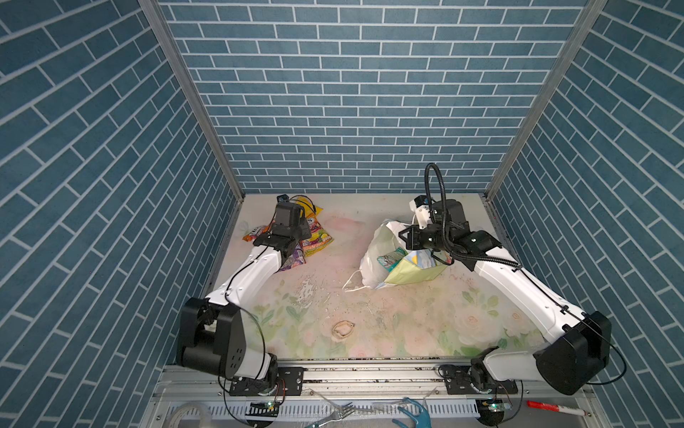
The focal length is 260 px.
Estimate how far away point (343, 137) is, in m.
1.055
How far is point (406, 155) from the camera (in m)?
1.110
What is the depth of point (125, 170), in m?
0.648
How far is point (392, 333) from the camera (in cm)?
84.4
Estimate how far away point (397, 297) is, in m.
0.923
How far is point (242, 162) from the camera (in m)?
1.151
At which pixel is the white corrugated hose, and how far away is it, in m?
(200, 408), 0.704 m
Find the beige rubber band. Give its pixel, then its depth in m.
(337, 336), 0.820 m
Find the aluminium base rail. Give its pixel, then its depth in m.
(339, 378), 0.769 m
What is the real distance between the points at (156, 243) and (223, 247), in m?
0.371
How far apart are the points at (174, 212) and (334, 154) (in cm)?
61.7
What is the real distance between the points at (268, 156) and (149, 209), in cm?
50.2
